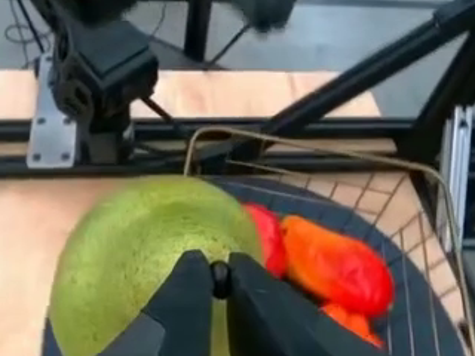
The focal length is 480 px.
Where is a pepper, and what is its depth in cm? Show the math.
Location: (339, 269)
Opposite edges: (285, 248), (394, 292)
Apparent size = √((394 − 285)² + (292 − 248)²) = 118 px
Physical size ≈ 9.7 cm
Depth = focal length × physical size ÷ apparent size = 480 × 9.7 ÷ 118 = 39.5 cm
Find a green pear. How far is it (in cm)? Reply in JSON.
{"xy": [169, 215], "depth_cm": 14.4}
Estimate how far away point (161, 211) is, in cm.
14.5
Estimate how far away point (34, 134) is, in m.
0.53
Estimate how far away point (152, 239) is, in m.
0.14
